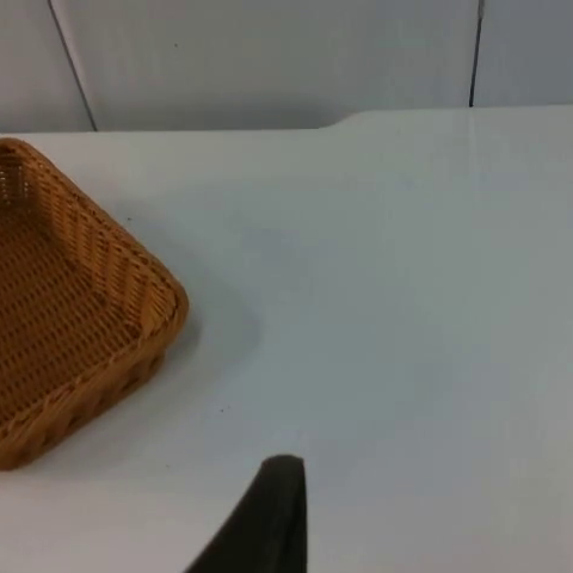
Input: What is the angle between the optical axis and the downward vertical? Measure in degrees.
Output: 42 degrees
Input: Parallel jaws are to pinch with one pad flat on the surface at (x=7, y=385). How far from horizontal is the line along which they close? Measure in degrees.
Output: 89 degrees
